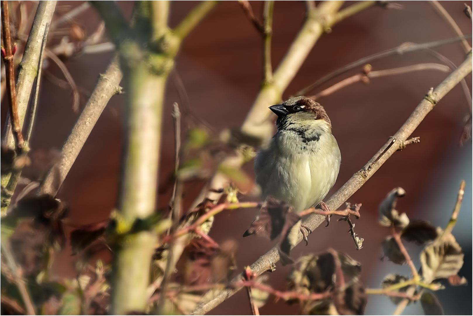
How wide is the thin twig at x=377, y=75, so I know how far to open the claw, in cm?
0.5
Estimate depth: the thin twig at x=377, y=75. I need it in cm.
61.1
